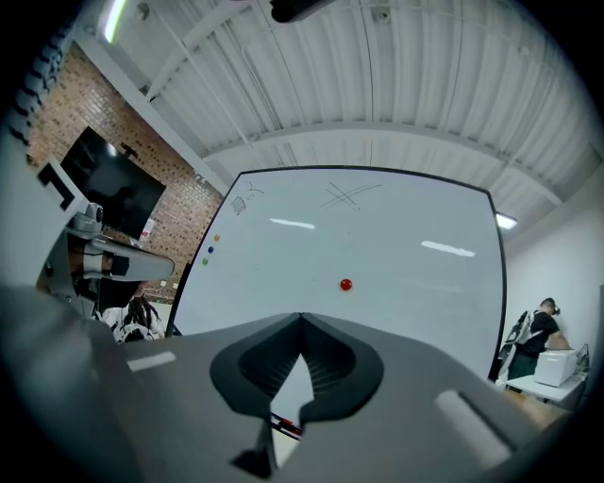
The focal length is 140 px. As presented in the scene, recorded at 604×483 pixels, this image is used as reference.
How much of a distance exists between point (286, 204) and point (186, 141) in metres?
2.931

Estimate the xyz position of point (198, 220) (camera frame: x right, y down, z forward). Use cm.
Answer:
(-205.7, -38.8, 243.8)

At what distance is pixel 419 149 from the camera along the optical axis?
4.393 ft

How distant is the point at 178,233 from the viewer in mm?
2127

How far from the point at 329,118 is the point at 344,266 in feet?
6.156

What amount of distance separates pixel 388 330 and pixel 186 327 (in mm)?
739

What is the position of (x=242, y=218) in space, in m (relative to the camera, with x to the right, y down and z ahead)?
(-0.265, -0.094, 0.589)

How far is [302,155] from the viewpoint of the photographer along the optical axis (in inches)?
80.05

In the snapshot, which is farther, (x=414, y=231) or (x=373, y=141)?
(x=373, y=141)

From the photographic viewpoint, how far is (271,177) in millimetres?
649

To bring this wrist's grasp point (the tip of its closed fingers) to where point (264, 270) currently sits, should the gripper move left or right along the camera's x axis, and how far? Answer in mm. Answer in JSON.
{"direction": "left", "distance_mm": 117}

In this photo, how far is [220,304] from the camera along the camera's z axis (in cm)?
44.6

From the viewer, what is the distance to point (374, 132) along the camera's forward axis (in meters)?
1.283

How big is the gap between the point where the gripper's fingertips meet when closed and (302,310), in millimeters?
291

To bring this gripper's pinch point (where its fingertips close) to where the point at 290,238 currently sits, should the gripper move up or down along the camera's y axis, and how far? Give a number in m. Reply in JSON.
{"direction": "up", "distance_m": 0.059}

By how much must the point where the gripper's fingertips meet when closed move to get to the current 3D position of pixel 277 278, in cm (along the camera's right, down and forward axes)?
(-6.9, 6.6, 31.7)

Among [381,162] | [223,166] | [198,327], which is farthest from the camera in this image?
[223,166]

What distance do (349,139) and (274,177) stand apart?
1574 mm

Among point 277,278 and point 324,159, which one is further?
point 324,159

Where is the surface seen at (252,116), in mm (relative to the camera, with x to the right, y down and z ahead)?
(-697, -1708, 1545)

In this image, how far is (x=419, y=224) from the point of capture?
359 millimetres

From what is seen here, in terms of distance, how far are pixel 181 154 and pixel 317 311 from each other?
3131mm

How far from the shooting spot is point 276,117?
152.1 centimetres

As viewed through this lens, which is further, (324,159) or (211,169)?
(211,169)

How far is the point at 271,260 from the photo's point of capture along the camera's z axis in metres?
0.458

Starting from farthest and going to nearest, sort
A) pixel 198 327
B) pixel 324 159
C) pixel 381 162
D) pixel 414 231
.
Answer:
pixel 324 159, pixel 381 162, pixel 198 327, pixel 414 231

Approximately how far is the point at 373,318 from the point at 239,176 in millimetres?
904
